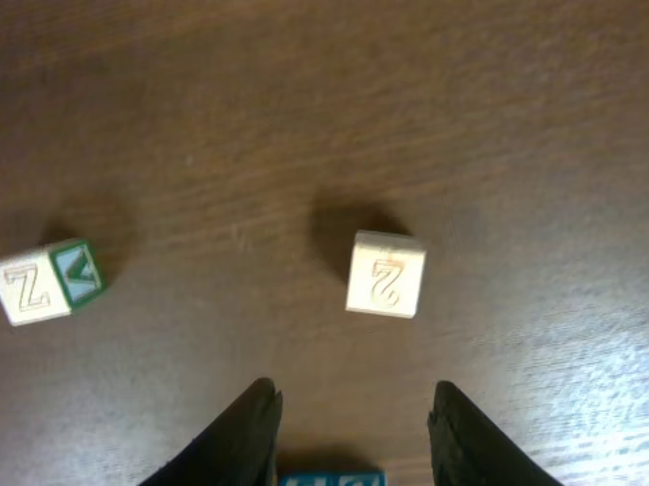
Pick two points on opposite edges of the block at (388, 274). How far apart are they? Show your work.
True size ≈ 3.0 cm
Opposite edges: (350, 269), (421, 279)
Apparent size = √((421 − 350)² + (279 − 269)²) = 72 px
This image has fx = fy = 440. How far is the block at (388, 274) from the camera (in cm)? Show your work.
Depth = focal length × true size ÷ apparent size = 440 × 3.0 ÷ 72 = 18.3 cm
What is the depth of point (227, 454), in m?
0.06
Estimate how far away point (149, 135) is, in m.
0.21
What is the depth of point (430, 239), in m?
0.21
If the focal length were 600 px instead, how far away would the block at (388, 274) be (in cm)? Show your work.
Depth = focal length × true size ÷ apparent size = 600 × 3.0 ÷ 72 = 25.0 cm
